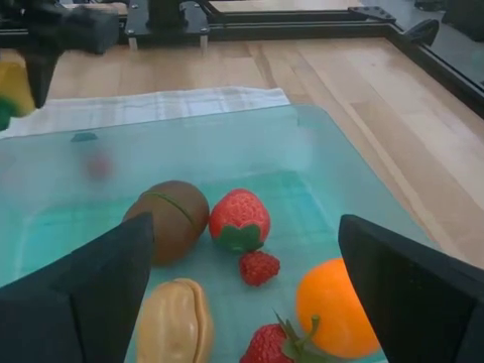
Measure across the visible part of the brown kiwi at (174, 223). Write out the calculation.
True size ≈ 4.9 cm
Opposite edges: (149, 189), (191, 246)
Size in pixels = √((191 − 149)² + (246 − 189)²) = 71 px
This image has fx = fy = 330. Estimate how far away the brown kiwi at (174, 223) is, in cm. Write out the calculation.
Distance from the camera = focal length × true size ÷ size in pixels = 330 × 4.9 ÷ 71 = 22.8 cm
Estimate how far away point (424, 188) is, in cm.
30.4
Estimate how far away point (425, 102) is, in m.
0.408
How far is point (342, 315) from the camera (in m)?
0.171
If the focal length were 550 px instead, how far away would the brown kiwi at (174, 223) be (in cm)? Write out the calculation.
Distance from the camera = focal length × true size ÷ size in pixels = 550 × 4.9 ÷ 71 = 38.0 cm
